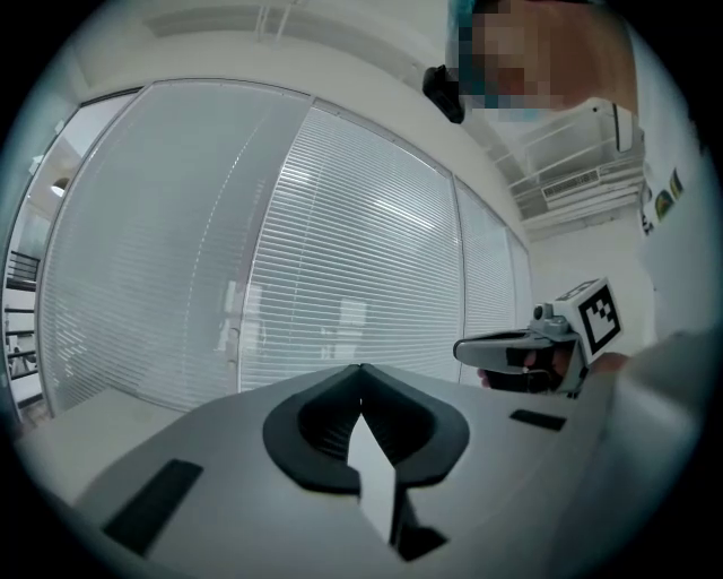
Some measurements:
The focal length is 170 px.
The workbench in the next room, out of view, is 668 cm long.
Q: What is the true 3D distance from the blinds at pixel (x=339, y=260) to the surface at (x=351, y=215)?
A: Roughly 21 cm.
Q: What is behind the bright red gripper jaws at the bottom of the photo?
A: The gripper jaws are black, not red, and there are glass panels with blinds behind them.
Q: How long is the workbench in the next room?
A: 668 cm
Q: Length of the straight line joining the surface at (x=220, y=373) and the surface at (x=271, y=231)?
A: Roughly 49 cm.
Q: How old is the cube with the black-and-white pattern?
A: Can't tell from the photo.
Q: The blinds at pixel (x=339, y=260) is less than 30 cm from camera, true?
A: Nope.
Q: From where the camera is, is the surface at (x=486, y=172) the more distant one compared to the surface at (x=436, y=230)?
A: Yep.
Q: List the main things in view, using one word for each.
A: Gripper, blinds, person, marker, ceiling
